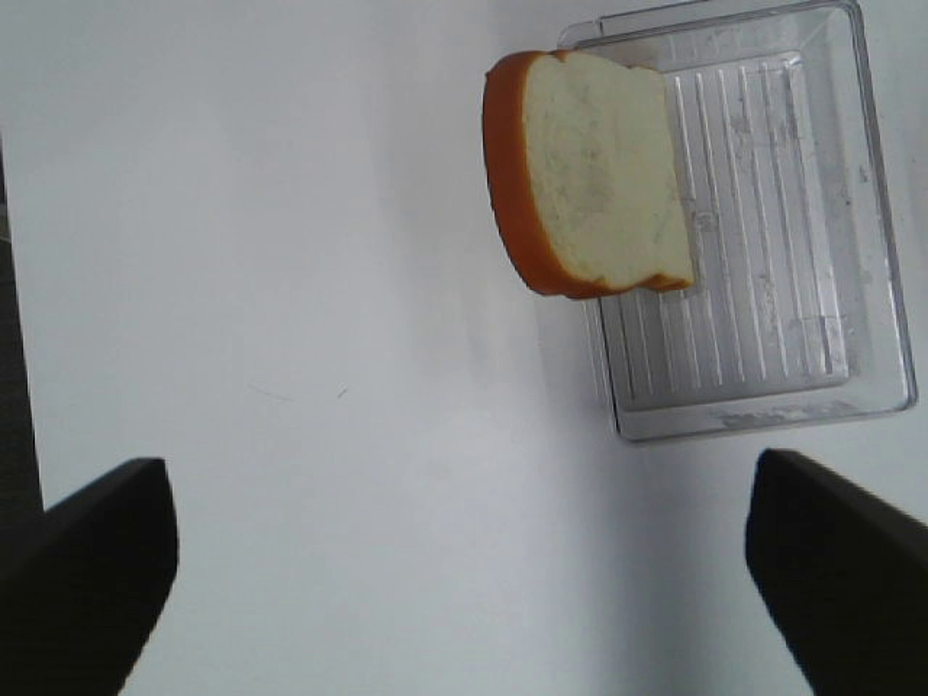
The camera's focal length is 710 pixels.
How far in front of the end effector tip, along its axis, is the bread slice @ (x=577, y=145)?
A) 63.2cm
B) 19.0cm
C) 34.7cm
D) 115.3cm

B)

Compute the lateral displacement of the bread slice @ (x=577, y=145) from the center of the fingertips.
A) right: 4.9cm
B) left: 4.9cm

A)

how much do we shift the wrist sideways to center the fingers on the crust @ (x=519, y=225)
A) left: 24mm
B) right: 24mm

B)

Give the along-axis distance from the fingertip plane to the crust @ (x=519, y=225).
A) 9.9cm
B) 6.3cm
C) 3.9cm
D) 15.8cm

D)

